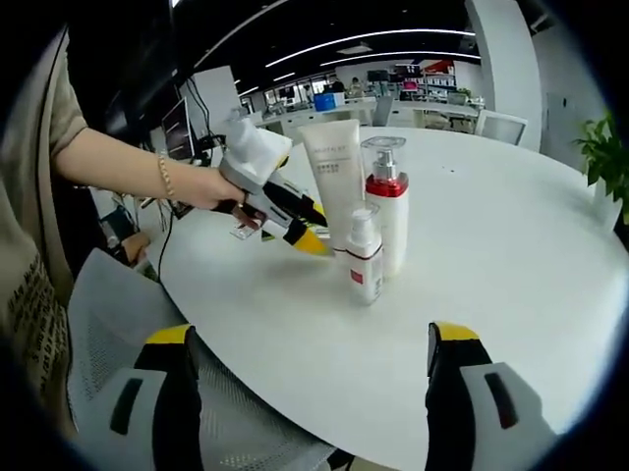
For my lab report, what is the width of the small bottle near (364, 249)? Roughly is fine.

0.03 m

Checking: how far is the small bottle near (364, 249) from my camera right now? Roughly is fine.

0.17 m

